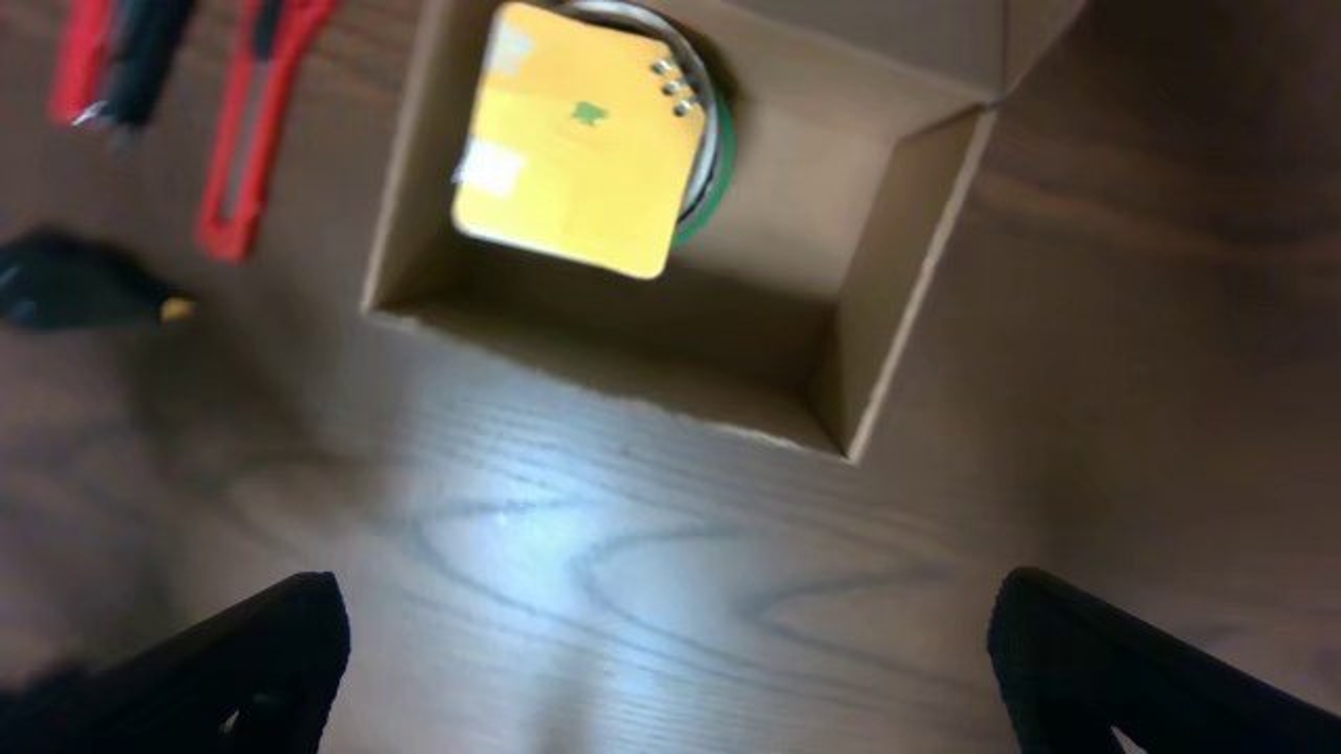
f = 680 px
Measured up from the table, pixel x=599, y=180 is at 9.3 cm.
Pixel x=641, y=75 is 8.9 cm above the table.
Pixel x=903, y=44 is 8.7 cm above the table.
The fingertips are 25.6 cm off the table.
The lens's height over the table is 34.2 cm.
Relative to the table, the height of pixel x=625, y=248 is 9.6 cm.
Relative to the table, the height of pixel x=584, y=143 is 9.2 cm.
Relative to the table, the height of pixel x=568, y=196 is 9.3 cm.
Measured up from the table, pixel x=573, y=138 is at 9.1 cm.
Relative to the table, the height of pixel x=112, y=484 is 0.0 cm.
